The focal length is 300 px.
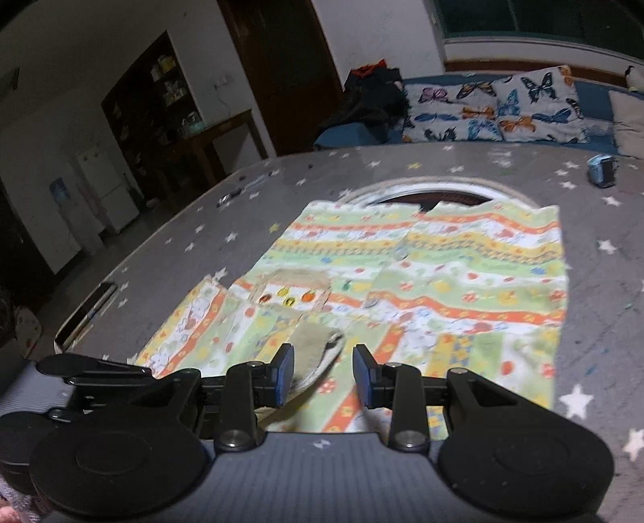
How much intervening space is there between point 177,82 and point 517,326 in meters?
3.874

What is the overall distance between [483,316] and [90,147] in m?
4.964

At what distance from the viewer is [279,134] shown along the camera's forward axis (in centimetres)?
260.0

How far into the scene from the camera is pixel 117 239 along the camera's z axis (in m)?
3.502

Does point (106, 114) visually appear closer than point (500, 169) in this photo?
No

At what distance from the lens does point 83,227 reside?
341.9 cm

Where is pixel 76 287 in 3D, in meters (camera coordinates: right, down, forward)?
(-3.011, 0.116, 2.760)

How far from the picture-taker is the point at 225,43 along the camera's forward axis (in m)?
2.051

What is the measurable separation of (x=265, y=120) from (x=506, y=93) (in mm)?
2085

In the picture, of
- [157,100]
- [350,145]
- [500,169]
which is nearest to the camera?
[500,169]

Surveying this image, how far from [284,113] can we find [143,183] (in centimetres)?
291.1

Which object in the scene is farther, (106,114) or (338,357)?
(106,114)

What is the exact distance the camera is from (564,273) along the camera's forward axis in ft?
0.621

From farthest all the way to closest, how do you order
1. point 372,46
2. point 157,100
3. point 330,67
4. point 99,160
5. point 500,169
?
point 99,160, point 157,100, point 330,67, point 372,46, point 500,169

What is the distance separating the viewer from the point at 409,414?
66 mm

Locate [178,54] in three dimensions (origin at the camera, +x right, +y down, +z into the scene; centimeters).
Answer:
(-155.9, -243.2, 228.1)

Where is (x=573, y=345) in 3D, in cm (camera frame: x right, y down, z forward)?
(17.9, 4.8, 15.2)

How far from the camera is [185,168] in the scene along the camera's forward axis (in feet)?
11.806

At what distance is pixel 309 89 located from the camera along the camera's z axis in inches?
85.64

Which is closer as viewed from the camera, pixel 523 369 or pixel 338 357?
pixel 523 369

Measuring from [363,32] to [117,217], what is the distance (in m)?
3.987

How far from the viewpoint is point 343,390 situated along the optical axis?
18.1 centimetres

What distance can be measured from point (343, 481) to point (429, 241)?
0.919ft
